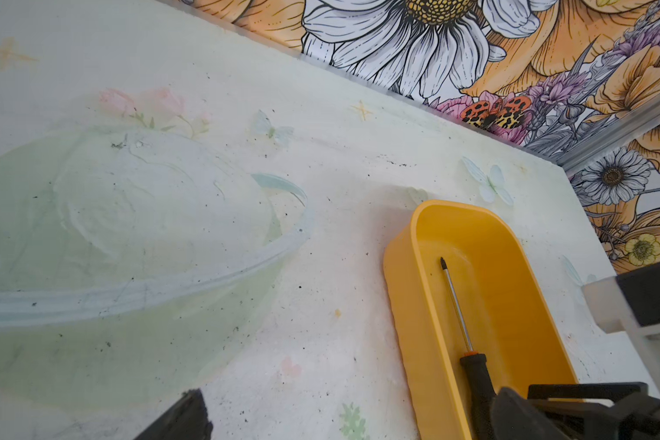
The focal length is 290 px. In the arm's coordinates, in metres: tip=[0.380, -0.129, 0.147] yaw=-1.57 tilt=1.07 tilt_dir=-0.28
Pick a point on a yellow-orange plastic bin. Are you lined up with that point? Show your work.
Yellow-orange plastic bin: at (462, 233)
Where the gripper would land if lowered vertically: (257, 421)
Gap right in the image ≈ 0.204 m
Gap up in the image ≈ 0.183 m
Image right, in the arm's axes = (cos(yaw), sin(yaw)) = (cos(-1.57), sin(-1.57)) = (0.001, -1.000)
Image up, in the arm's axes = (-sin(yaw), cos(yaw)) = (1.000, 0.001)
Move = gap right × image right + gap up × image up = 0.204 × (0.001, -1.000) + 0.183 × (1.000, 0.001) = (0.183, -0.204) m
Target = tip + move = (0.380, -0.129) + (0.183, -0.204) = (0.563, -0.333) m
Length of the move = √(0.183² + (-0.204)²) = 0.274 m
Lined up (within 0.02 m)? 0.274 ≥ 0.02, so no
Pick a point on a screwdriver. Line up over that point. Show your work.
Screwdriver: at (473, 361)
Where the gripper would land if lowered vertically: (257, 421)
Gap right in the image ≈ 0.196 m
Gap up in the image ≈ 0.048 m
Image right, in the arm's axes = (cos(yaw), sin(yaw)) = (cos(-1.57), sin(-1.57)) = (0.001, -1.000)
Image up, in the arm's axes = (-sin(yaw), cos(yaw)) = (1.000, 0.001)
Move = gap right × image right + gap up × image up = 0.196 × (0.001, -1.000) + 0.048 × (1.000, 0.001) = (0.048, -0.196) m
Target = tip + move = (0.380, -0.129) + (0.048, -0.196) = (0.428, -0.325) m
Length of the move = √(0.048² + (-0.196)²) = 0.202 m
Lined up already (within 0.02 m)? 0.202 ≥ 0.02, so no
